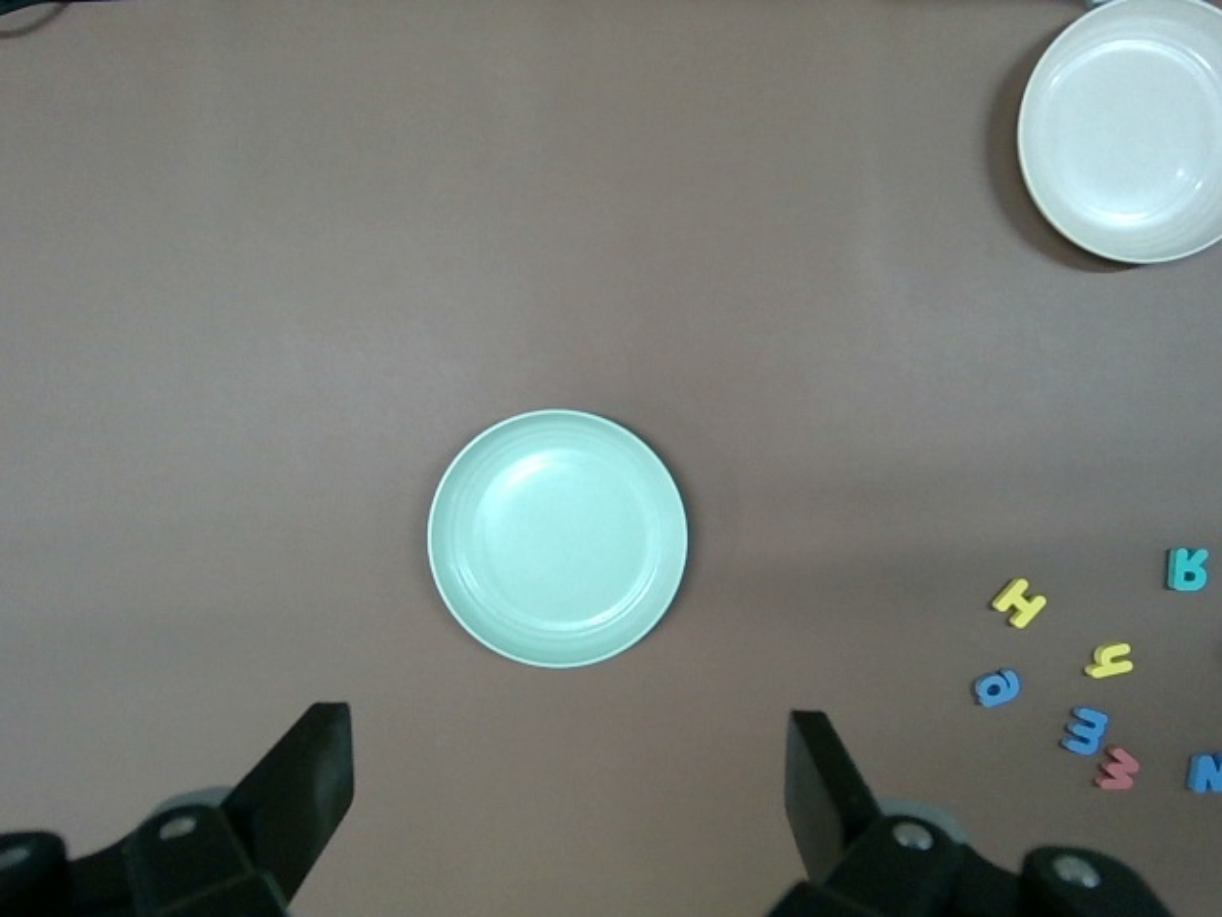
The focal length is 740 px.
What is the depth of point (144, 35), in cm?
57.5
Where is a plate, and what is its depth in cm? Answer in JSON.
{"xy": [558, 524], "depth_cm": 58.9}
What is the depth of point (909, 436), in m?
0.59
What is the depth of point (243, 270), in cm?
58.3
